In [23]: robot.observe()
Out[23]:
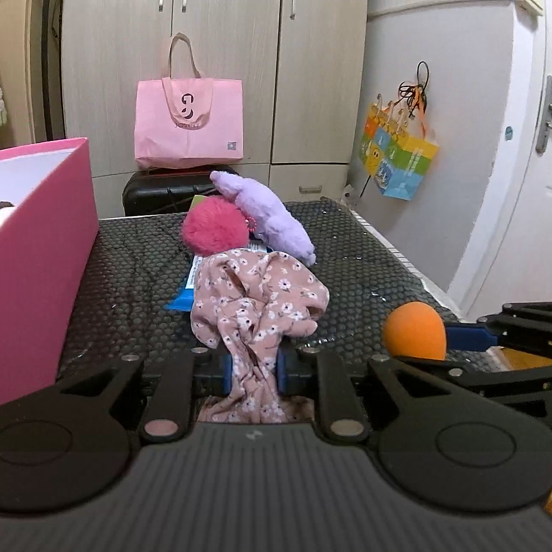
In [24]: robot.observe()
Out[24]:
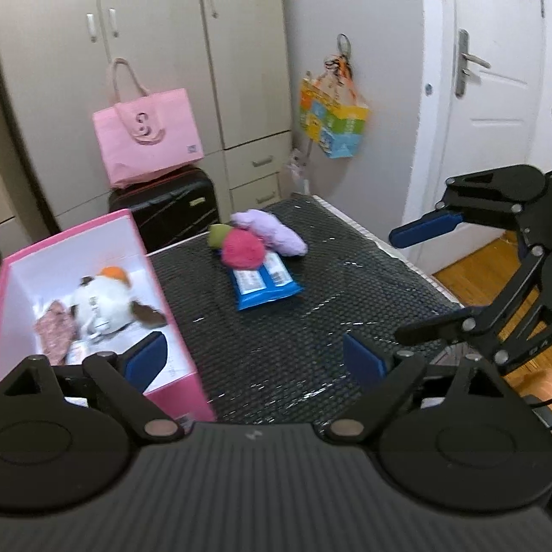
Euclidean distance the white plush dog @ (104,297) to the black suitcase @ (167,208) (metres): 0.655
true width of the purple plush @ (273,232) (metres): 0.038
